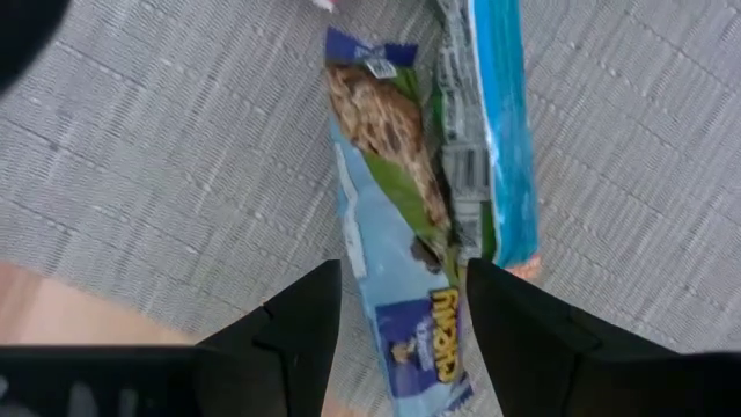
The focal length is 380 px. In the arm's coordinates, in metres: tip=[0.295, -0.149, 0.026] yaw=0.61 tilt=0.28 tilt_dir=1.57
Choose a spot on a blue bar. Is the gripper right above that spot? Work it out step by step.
Blue bar: at (388, 233)
Spot straight below the gripper: (395, 262)
Gap right in the picture ≈ -0.003 m
Gap up in the picture ≈ 0.010 m
Picture right, in the arm's axes = (cos(yaw), sin(yaw)) = (cos(0.61), sin(0.61)) = (0.820, 0.573)
Picture up, in the arm's axes = (-sin(yaw), cos(yaw)) = (-0.573, 0.820)
Move = gap right × picture right + gap up × picture up = -0.003 × (0.820, 0.573) + 0.010 × (-0.573, 0.820) = (-0.008, 0.006) m
New position = tip + move = (0.295, -0.149) + (-0.008, 0.006) = (0.287, -0.143) m
Distance to move = √((-0.008)² + 0.006²) = 0.010 m
Lined up (within 0.02 m)? 0.010 < 0.02, so yes
